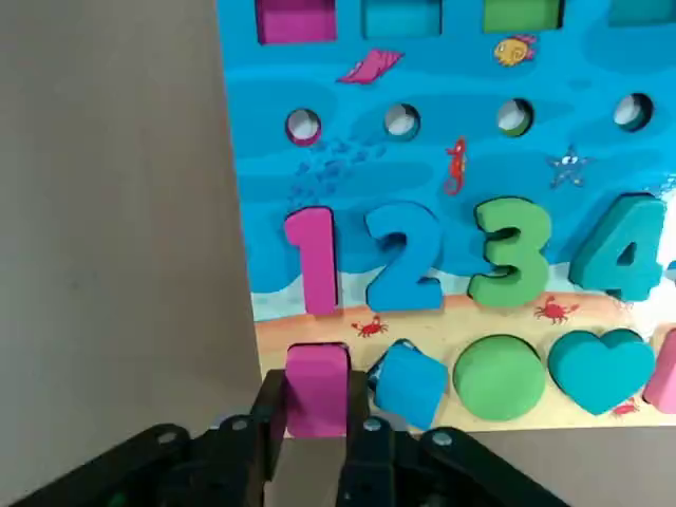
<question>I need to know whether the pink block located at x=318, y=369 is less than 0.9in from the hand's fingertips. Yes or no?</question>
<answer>yes</answer>
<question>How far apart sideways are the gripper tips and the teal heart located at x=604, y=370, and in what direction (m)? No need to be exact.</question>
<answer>right: 0.11m</answer>
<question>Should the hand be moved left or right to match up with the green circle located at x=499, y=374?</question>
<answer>right</answer>
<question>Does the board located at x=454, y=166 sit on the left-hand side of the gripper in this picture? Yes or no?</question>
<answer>no</answer>
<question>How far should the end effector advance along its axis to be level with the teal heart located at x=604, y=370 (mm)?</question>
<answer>roughly 6mm</answer>
